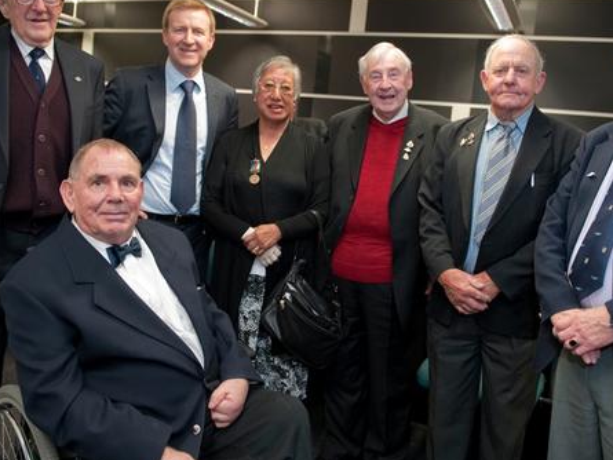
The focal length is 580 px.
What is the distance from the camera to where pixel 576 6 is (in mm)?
5851

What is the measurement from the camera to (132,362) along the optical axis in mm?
1576

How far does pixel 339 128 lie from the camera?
2511 millimetres

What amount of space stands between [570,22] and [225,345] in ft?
18.4

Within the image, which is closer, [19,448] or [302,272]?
[19,448]

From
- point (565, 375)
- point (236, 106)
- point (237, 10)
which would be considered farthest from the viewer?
point (237, 10)

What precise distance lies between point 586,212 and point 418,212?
0.73 metres

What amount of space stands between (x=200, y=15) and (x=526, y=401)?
2003mm

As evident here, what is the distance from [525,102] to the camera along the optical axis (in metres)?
2.00

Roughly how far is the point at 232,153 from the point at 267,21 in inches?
211

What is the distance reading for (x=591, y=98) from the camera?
228 inches

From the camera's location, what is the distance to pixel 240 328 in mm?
2515

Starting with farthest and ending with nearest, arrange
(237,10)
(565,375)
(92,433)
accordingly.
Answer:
(237,10) > (565,375) > (92,433)

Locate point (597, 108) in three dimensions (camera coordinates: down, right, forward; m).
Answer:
(-1.24, 2.95, 5.77)

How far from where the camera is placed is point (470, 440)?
2.16 meters

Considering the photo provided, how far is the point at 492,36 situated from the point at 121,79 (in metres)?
4.89

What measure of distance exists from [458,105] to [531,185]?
15.4 feet

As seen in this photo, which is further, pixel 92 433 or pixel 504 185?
pixel 504 185

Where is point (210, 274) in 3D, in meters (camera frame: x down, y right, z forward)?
(0.21, -0.44, 2.73)

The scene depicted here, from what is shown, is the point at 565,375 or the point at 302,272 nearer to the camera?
the point at 565,375

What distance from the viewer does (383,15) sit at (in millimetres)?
6658

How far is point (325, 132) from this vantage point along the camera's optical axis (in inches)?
103

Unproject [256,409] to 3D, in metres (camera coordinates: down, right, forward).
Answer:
(0.53, -0.14, 1.74)
